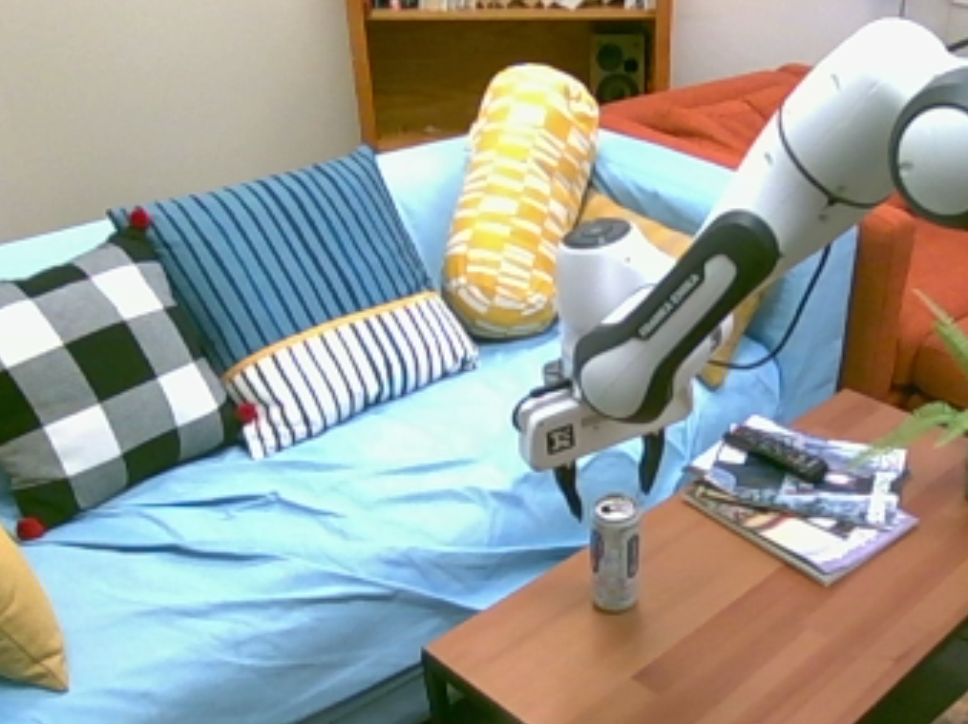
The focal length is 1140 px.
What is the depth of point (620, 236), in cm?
105.9
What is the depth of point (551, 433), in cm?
118.0
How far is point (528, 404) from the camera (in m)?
1.161
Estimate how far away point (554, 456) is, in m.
1.201
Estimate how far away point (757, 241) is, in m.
0.885
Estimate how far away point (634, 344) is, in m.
0.981
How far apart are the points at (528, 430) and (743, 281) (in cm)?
34.6
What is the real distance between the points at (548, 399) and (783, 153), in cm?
39.6
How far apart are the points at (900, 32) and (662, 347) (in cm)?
30.8
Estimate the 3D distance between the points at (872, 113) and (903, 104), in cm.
2.3
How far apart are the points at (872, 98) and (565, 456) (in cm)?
52.6
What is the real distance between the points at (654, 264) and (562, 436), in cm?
22.0
